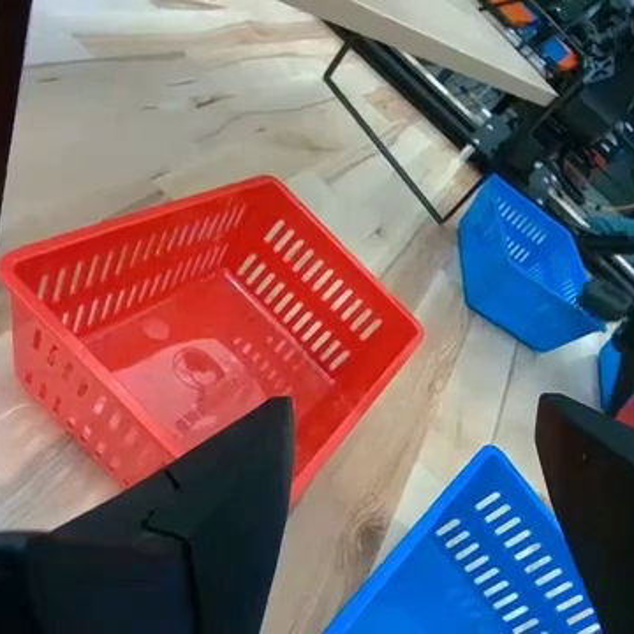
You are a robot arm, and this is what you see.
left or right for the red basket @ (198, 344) Left.
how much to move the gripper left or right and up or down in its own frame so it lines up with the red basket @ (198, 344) Left 9.0 centimetres, down 4.7 centimetres.
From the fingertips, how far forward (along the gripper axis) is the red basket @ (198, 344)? 15.6 centimetres.
